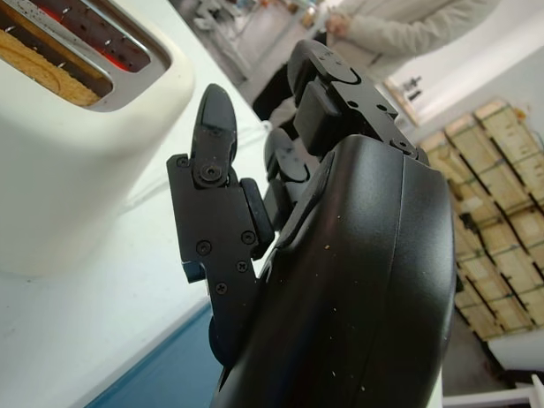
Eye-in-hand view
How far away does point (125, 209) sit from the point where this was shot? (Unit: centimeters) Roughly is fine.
26 centimeters
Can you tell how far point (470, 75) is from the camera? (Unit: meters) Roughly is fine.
2.61 meters
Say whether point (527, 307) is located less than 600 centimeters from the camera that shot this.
yes
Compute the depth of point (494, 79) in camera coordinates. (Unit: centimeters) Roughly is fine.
246 centimeters
